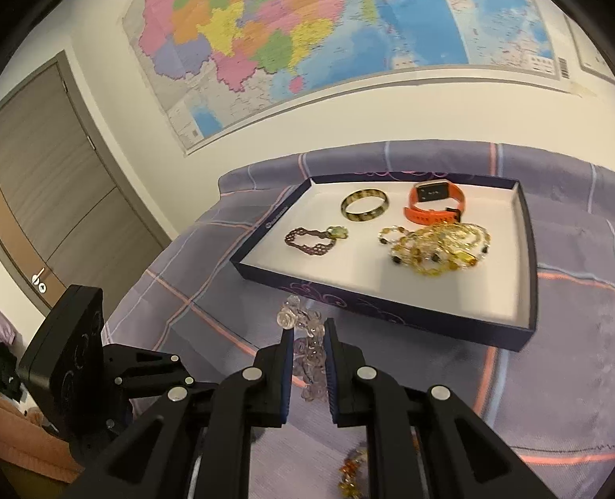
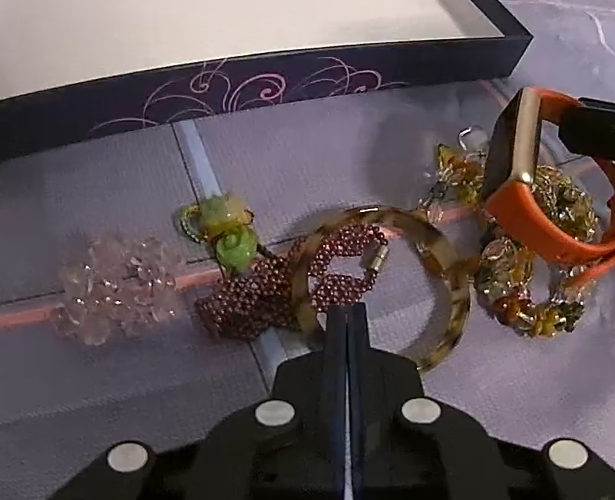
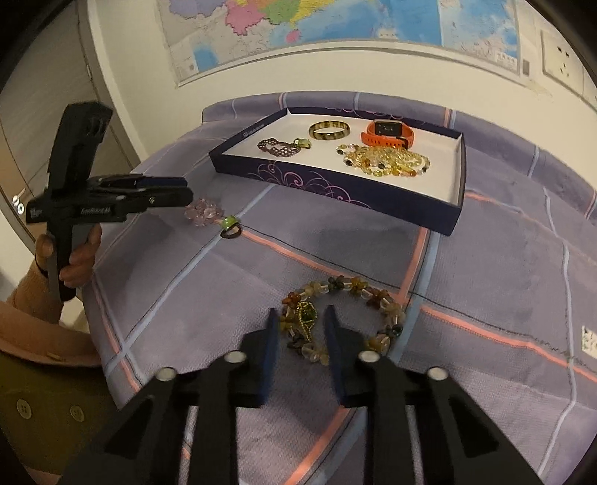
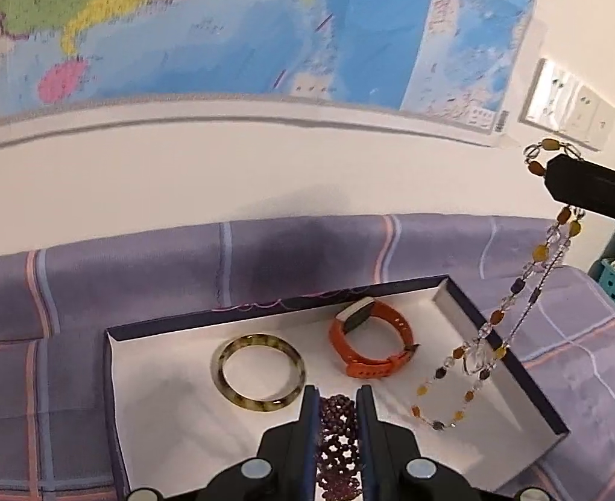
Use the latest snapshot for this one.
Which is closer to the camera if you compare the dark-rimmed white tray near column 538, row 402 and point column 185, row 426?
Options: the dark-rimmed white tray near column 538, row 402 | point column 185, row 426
point column 185, row 426
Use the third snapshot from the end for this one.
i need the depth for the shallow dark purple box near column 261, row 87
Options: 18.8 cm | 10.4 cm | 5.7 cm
18.8 cm
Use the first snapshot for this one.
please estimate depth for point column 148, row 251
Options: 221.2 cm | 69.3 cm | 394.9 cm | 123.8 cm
123.8 cm
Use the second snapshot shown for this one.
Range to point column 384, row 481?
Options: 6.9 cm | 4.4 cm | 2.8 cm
6.9 cm
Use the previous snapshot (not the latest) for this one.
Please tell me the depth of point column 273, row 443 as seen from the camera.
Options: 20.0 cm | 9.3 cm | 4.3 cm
9.3 cm
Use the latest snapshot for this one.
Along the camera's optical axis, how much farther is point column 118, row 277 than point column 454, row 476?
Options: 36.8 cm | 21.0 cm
21.0 cm
